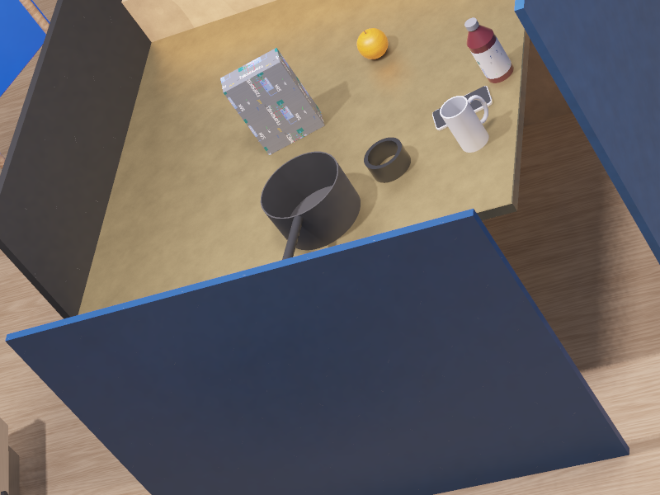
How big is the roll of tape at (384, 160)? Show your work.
Physical size ≈ 9.5 cm
Edges: (369, 171), (404, 148)
Size in the image = √((404 - 369)² + (171 - 148)²) = 42 px
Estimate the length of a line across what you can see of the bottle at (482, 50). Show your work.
Physical size ≈ 6.3 cm
Edges: (474, 56), (498, 42)
Size in the image = √((498 - 474)² + (56 - 42)²) = 28 px
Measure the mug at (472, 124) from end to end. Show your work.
Physical size ≈ 12.3 cm
Edges: (455, 97), (485, 143)
Size in the image = √((485 - 455)² + (143 - 97)²) = 55 px
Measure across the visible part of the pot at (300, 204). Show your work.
Physical size ≈ 19.9 cm
Edges: (269, 217), (351, 185)
Size in the image = √((351 - 269)² + (217 - 185)²) = 88 px
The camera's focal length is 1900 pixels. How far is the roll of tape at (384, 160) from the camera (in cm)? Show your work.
Depth = focal length · physical size / size in the image = 1900 · 9.5 / 42 = 429.8 cm
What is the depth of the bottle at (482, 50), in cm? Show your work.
Depth = focal length · physical size / size in the image = 1900 · 6.3 / 28 = 427.5 cm
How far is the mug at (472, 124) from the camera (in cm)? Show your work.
Depth = focal length · physical size / size in the image = 1900 · 12.3 / 55 = 424.9 cm
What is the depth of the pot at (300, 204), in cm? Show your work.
Depth = focal length · physical size / size in the image = 1900 · 19.9 / 88 = 429.7 cm
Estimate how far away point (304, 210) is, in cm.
439.5
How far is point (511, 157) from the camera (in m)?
4.17
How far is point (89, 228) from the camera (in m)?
4.70
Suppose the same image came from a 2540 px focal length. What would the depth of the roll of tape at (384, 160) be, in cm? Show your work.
Depth = focal length · physical size / size in the image = 2540 · 9.5 / 42 = 574.5 cm
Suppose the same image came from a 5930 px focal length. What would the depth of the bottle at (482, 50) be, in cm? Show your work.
Depth = focal length · physical size / size in the image = 5930 · 6.3 / 28 = 1334.2 cm
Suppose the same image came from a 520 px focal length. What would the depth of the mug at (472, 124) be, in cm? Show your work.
Depth = focal length · physical size / size in the image = 520 · 12.3 / 55 = 116.3 cm
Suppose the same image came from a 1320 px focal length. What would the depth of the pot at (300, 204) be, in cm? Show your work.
Depth = focal length · physical size / size in the image = 1320 · 19.9 / 88 = 298.5 cm
